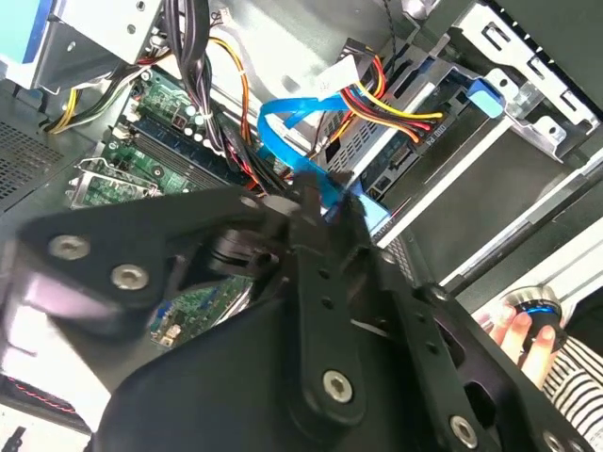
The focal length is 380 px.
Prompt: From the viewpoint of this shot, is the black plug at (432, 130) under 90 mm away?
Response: no

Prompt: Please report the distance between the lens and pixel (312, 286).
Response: Pixel (312, 286) sits about 84 mm away.

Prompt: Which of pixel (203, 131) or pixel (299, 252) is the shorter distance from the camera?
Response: Pixel (299, 252) is in front.

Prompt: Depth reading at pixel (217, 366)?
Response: Pixel (217, 366) sits about 64 mm away.

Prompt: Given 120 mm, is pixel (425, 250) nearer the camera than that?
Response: no

